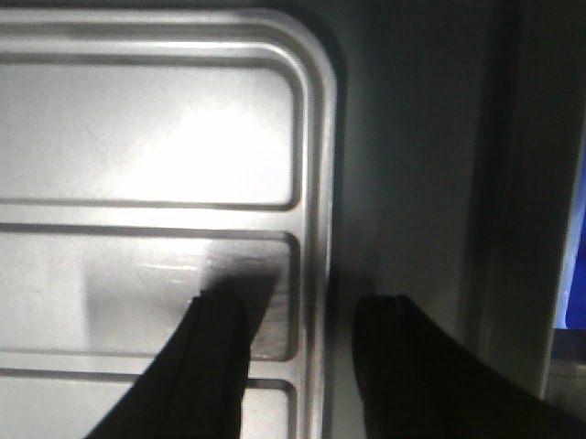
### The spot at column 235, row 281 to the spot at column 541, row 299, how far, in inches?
I get 3.3 in.

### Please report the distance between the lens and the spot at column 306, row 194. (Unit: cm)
Its depth is about 11.8 cm.

